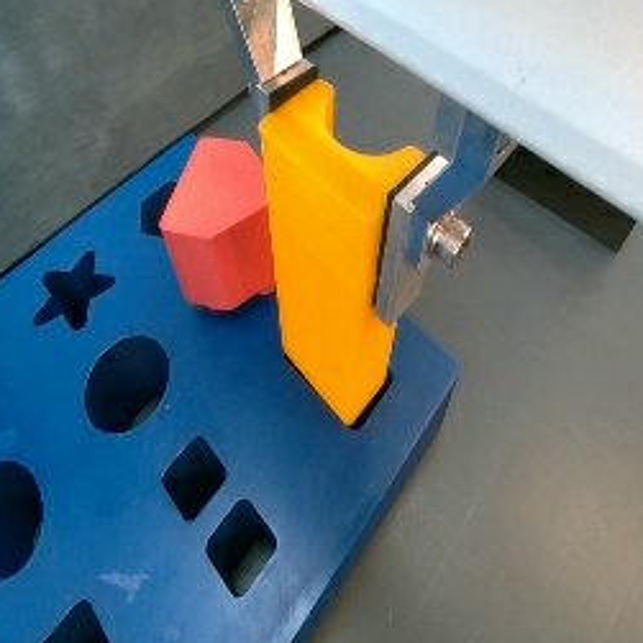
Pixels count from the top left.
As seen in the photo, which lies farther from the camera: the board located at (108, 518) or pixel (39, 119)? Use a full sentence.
Of the pair the board located at (108, 518) and pixel (39, 119), the one farther out is pixel (39, 119).
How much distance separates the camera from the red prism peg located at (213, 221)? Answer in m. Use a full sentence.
The camera is separated from the red prism peg located at (213, 221) by 0.180m.
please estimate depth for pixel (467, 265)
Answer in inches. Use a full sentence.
From the viewpoint of this photo, pixel (467, 265) is 11.7in away.
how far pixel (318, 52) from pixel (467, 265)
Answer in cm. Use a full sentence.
From pixel (318, 52) to pixel (467, 265) it is 26.1cm.
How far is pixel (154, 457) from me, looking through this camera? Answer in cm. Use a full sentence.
Looking through the camera, pixel (154, 457) is about 18.4cm away.
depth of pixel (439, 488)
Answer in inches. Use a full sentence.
Pixel (439, 488) is at a depth of 8.8in.
